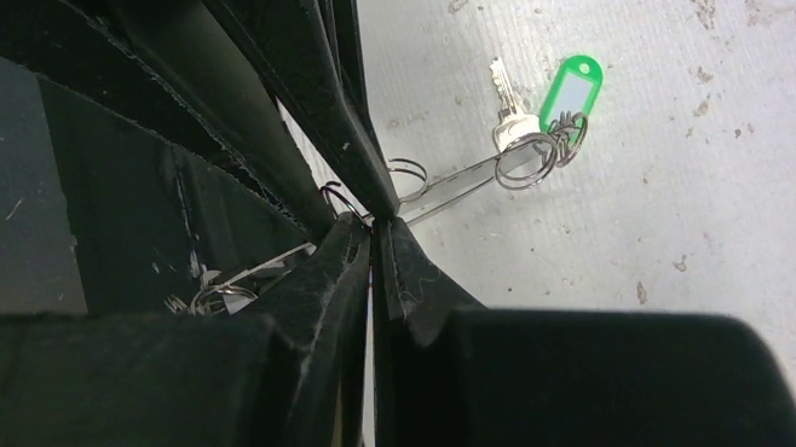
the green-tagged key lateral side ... right
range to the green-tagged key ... 27 centimetres
